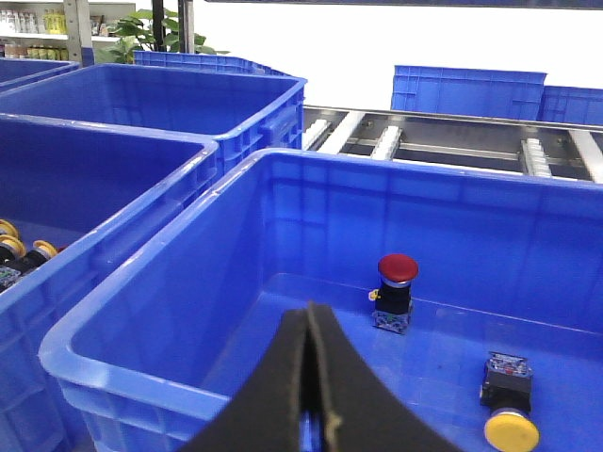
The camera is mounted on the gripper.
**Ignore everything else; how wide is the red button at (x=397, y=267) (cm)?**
4 cm.

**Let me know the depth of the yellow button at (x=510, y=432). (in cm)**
34 cm.

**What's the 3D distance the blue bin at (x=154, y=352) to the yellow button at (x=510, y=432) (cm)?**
26 cm.

